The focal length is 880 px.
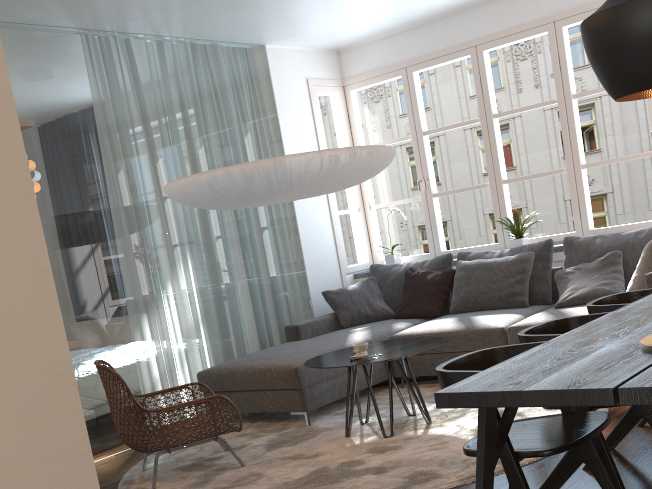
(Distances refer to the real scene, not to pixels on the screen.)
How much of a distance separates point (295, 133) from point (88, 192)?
2.19 meters

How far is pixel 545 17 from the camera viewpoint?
6931 millimetres

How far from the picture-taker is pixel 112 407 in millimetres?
4757

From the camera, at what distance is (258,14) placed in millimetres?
6527

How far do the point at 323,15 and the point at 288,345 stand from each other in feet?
8.11

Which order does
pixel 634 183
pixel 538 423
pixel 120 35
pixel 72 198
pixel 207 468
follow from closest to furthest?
pixel 538 423, pixel 207 468, pixel 72 198, pixel 120 35, pixel 634 183

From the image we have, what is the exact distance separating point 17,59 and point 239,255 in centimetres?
211

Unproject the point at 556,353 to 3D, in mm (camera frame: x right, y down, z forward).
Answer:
(741, 348, 2795)

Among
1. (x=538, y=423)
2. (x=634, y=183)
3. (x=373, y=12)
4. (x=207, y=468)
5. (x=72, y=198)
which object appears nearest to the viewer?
(x=538, y=423)

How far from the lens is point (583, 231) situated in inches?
272

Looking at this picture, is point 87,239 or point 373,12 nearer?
point 87,239

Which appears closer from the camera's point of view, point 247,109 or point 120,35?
point 120,35

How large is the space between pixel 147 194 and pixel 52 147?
762mm

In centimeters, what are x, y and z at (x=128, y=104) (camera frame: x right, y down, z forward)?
(-136, -95, 634)

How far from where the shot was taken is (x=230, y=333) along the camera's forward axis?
6.75 metres

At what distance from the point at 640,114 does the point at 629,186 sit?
4719mm

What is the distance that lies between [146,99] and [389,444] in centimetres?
316

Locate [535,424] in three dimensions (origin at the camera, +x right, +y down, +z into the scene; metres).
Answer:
(0.74, 0.63, 3.05)

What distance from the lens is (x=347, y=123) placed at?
8193 millimetres

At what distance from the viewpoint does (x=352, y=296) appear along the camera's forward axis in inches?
282

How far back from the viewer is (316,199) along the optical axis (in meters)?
7.73

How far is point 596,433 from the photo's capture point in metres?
2.77

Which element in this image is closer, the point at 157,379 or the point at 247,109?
the point at 157,379
